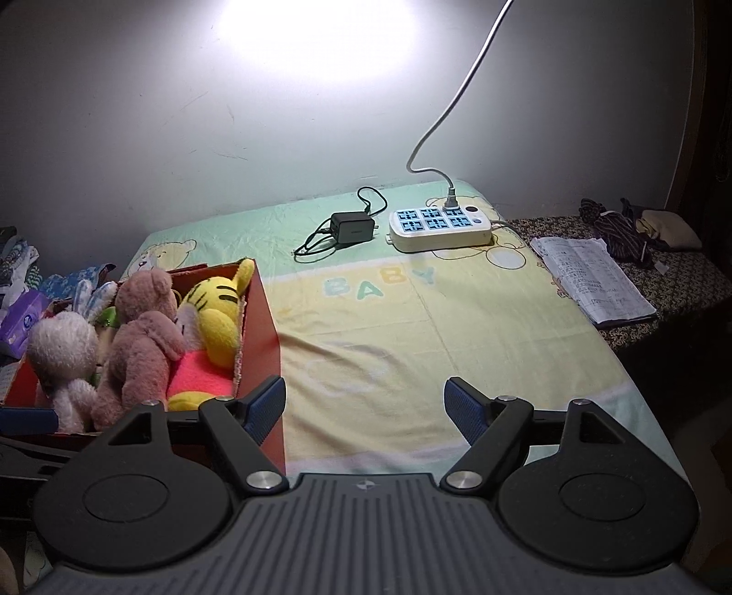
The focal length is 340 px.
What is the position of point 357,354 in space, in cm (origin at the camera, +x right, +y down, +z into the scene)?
(-1.2, 6.5, 38.8)

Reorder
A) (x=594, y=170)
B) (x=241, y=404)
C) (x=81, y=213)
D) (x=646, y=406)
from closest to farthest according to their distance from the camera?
(x=241, y=404) → (x=646, y=406) → (x=81, y=213) → (x=594, y=170)

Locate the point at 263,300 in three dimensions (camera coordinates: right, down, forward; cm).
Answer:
(-10.7, 0.4, 33.9)

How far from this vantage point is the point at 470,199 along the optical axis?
0.66m

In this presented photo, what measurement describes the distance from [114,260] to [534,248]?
41.23 inches

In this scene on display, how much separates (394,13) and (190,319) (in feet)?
2.11

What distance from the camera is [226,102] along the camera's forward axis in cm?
55.0

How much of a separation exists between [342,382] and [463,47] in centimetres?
67.8

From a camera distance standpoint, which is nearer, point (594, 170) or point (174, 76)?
point (174, 76)

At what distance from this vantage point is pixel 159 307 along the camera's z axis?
0.845 ft

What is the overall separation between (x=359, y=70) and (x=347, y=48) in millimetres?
54

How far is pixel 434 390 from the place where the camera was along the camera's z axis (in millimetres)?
343

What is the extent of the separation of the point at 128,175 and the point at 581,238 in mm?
1118

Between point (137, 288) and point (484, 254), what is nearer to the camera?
point (137, 288)

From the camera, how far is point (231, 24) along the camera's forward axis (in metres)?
0.45

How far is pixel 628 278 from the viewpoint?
623 mm

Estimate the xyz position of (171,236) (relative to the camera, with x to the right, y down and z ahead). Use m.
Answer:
(-0.429, -0.131, 0.649)

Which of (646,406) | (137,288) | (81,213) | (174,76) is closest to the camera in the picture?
(137,288)

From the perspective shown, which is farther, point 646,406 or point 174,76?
point 174,76

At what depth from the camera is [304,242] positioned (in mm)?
580

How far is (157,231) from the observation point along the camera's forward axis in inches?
26.76

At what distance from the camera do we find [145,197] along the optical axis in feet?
2.06

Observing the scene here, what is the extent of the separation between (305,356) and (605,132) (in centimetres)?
97.0
